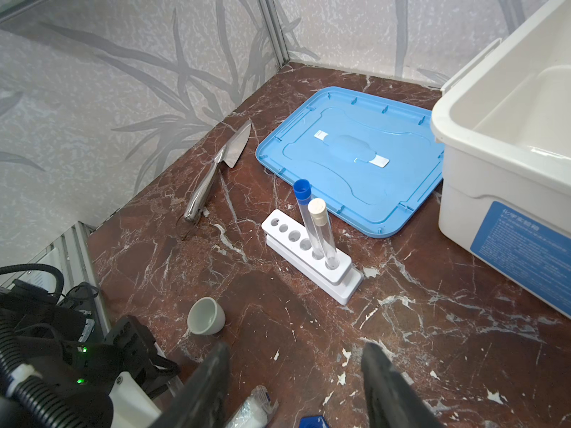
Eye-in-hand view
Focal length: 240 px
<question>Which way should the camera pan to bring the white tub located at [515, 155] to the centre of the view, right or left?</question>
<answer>Right.</answer>
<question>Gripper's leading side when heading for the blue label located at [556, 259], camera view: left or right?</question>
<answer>Right.</answer>
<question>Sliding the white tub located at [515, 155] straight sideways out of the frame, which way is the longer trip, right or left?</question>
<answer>Left.</answer>
